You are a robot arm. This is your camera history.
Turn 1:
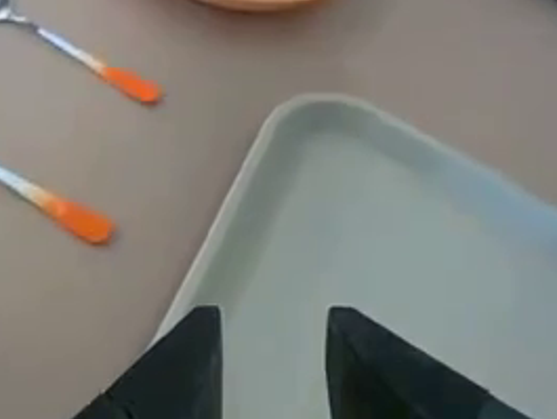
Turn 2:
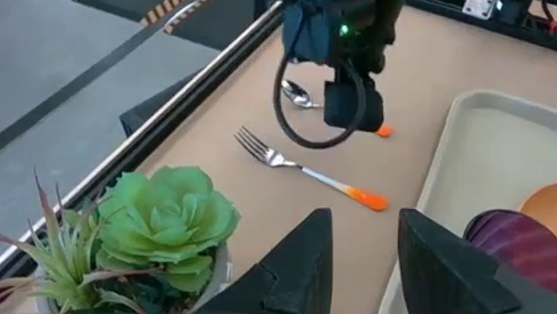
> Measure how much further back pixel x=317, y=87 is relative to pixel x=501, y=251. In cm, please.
Approximately 32.4 centimeters.
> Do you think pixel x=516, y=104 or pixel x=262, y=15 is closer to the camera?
Pixel x=516, y=104.
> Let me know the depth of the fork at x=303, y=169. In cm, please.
Approximately 53.7 centimeters.
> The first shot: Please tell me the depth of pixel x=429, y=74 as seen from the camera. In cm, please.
Approximately 63.7 centimeters.
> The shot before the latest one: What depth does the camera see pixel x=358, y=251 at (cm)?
Approximately 50.6 centimeters.
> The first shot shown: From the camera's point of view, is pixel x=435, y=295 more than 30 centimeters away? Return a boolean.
True
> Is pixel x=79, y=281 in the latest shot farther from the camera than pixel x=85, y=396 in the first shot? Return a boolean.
False
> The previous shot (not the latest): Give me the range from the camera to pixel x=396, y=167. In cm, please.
Approximately 56.3 centimeters.
